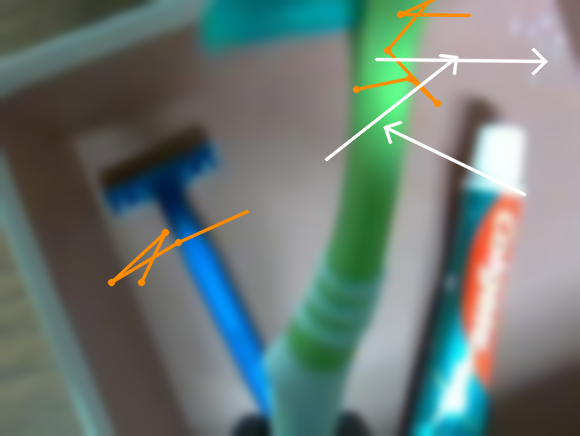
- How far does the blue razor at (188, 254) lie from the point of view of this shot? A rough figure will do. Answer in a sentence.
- The blue razor at (188, 254) is at a depth of 20 centimetres.
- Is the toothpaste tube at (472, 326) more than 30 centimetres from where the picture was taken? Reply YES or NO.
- NO
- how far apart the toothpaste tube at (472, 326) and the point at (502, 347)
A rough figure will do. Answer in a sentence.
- Between the toothpaste tube at (472, 326) and the point at (502, 347), the distance is 3 centimetres.
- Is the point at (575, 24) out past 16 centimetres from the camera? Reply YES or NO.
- YES
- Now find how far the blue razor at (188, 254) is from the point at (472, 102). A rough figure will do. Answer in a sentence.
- The 3D distance between the point at (472, 102) and the blue razor at (188, 254) comes to 12 centimetres.
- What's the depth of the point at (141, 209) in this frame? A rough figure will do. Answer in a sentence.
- The distance between the lens and the point at (141, 209) is 20 centimetres.
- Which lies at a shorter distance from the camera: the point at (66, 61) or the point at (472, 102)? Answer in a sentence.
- Looking at the point at (66, 61) and the point at (472, 102), what sits nearer the lens is the point at (66, 61).
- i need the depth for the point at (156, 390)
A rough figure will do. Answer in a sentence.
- The point at (156, 390) appears at a camera distance of 18 centimetres.
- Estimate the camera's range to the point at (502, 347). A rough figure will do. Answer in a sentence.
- The point at (502, 347) has a depth from the camera of 22 centimetres.
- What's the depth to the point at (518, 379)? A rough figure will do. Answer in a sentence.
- The z-distance from the camera to the point at (518, 379) is 22 centimetres.
